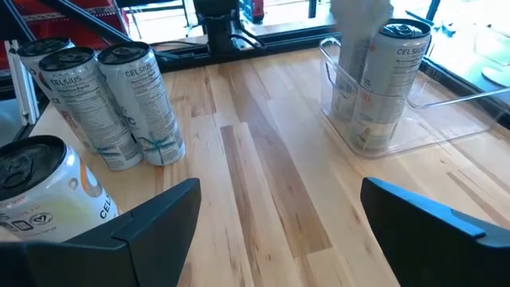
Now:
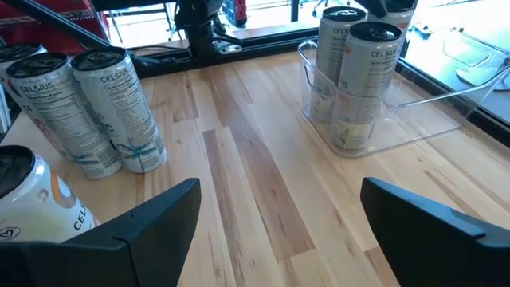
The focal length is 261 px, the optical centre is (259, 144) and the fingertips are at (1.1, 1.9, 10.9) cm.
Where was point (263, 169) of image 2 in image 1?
[280, 166]
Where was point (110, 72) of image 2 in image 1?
[134, 67]
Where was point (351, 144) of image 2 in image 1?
[371, 144]
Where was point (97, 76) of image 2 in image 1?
[122, 71]
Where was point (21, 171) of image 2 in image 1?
[53, 160]
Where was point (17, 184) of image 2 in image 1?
[50, 172]
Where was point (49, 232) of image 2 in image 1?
[77, 219]
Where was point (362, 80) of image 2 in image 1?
[386, 79]
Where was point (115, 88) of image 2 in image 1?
[139, 82]
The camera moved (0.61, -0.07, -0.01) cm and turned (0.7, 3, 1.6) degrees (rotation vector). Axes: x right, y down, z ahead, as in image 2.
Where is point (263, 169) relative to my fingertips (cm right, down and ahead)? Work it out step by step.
In image 1: (280, 166)
Lens distortion: small
Without the rotation = (280, 166) rotated by (-0.7, -3, -1.6) degrees = (267, 169)
Disparity in x = 267 - 263 = 4 px, too small to triangulate
Depth by eye ≈ 35.3 cm
Right of the camera = (x - centre x) * depth / focal length = (263 - 259) * 35.3 / 261 = 0.5 cm
Down from the camera = (y - centre y) * depth / focal length = (169 - 144) * 35.3 / 261 = 3.4 cm
Offset = (right, down, depth) - fingertips = (0.5, 3.4, 35.3) - (1.1, 1.9, 10.9) = (-0.6, 1.5, 24.4) cm
If I closed now, would that point be between the fingertips? no
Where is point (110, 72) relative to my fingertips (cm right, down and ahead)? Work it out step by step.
In image 1: (134, 67)
Lens distortion: small
Without the rotation = (134, 67) rotated by (-0.7, -3, -1.6) degrees = (115, 72)
Disparity in x = 115 - 110 = 5 px, too small to triangulate
Depth by eye ≈ 25.7 cm
Right of the camera ≈ -14.9 cm
Down from the camera ≈ -7.1 cm
Offset = (right, down, depth) - fingertips = (-14.9, -7.1, 25.7) - (1.1, 1.9, 10.9) = (-16.0, -9.0, 14.8) cm
If I closed now, would that point be between the fingertips? no
